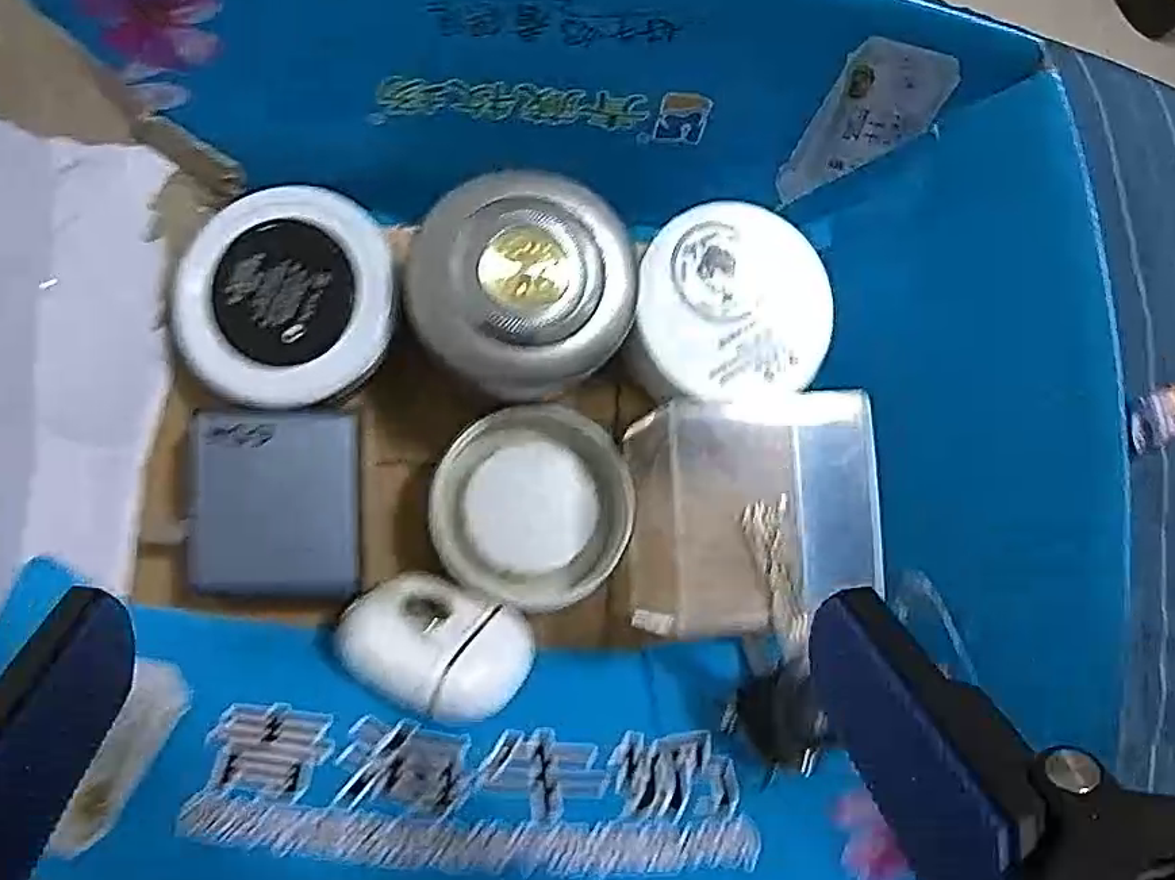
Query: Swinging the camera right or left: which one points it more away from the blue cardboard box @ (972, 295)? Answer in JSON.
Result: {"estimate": "left"}
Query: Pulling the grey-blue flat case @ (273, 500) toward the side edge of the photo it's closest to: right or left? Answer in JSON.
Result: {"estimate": "left"}
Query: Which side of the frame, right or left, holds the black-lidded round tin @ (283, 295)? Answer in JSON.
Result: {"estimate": "left"}
